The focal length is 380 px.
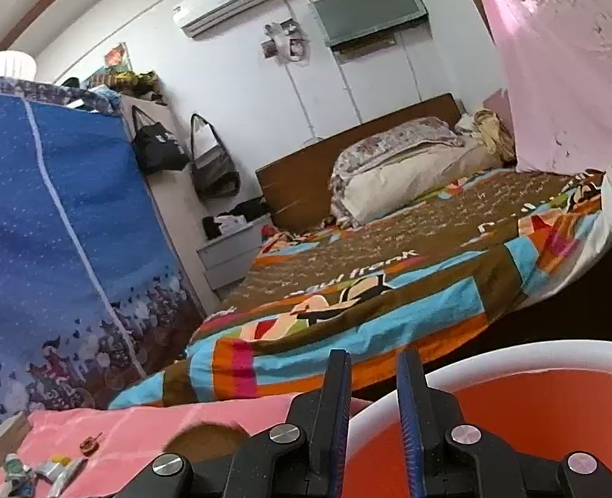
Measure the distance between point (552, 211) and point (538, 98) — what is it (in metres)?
0.802

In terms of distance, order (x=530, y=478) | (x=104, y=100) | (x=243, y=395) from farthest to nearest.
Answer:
(x=104, y=100), (x=243, y=395), (x=530, y=478)

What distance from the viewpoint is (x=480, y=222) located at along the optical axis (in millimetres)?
964

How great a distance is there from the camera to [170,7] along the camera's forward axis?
244.5cm

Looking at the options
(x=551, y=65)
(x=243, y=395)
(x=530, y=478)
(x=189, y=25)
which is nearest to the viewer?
(x=530, y=478)

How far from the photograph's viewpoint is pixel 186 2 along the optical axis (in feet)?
7.457

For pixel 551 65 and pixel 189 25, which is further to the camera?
pixel 189 25

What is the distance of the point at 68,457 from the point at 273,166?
231.3 centimetres

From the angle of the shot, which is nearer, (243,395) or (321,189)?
(243,395)

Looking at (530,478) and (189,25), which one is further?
(189,25)

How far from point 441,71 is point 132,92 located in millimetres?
2087

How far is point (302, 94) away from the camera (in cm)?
244.5

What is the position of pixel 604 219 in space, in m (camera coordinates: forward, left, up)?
(0.469, -0.466, 0.052)

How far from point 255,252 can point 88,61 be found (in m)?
2.338

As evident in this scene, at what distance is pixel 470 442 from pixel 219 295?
2.266 m

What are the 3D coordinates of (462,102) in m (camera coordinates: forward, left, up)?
(2.237, -0.998, 0.977)

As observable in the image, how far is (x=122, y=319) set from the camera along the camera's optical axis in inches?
51.62

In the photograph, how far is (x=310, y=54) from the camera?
7.815 ft

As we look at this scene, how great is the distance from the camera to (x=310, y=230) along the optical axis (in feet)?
7.442

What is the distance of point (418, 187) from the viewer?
71.15 inches

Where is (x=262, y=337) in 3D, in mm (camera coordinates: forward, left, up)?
(670, 80, -156)

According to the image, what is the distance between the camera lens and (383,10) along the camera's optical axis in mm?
2157

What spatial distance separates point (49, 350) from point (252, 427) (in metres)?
0.989
